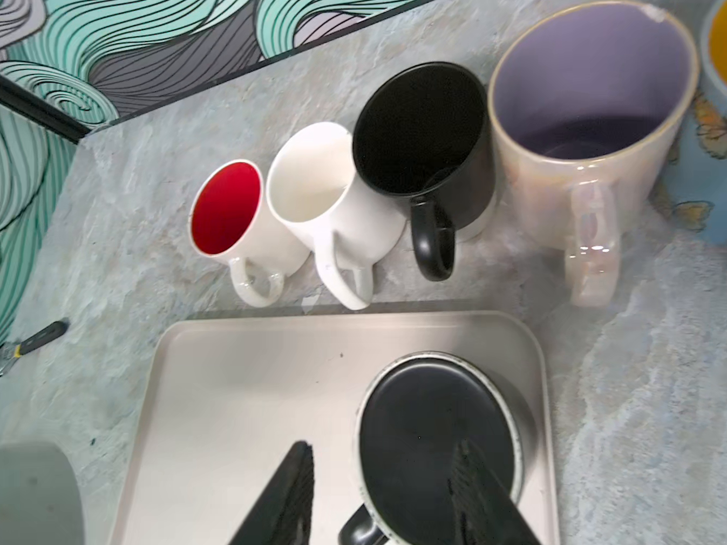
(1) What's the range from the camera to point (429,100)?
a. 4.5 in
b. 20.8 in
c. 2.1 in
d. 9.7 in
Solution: d.
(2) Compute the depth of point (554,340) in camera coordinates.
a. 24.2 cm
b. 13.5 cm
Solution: a.
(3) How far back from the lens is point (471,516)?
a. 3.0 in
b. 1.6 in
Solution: a.
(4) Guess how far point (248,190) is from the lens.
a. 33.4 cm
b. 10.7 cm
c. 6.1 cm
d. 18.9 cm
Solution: a.
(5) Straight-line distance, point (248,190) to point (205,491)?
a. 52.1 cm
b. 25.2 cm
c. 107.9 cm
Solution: b.
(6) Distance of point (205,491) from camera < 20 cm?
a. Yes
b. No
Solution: b.
